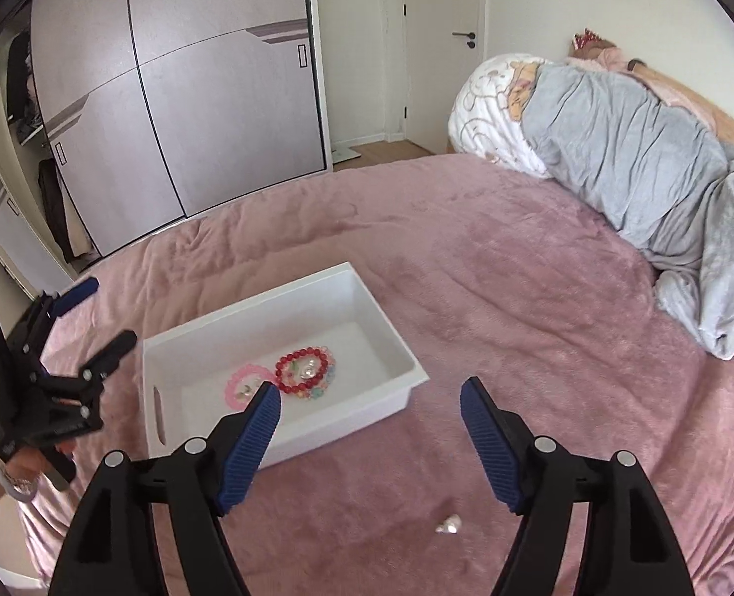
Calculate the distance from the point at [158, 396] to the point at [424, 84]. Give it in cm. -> 245.2 centimetres
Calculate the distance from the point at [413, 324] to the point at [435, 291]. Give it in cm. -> 7.8 centimetres
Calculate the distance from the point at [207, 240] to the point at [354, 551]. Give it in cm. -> 57.9 centimetres
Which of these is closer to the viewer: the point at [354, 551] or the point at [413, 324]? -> the point at [354, 551]
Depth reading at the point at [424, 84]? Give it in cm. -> 187.7 centimetres
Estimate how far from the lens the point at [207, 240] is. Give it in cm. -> 54.7 centimetres
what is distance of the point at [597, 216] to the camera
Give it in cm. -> 64.7 centimetres
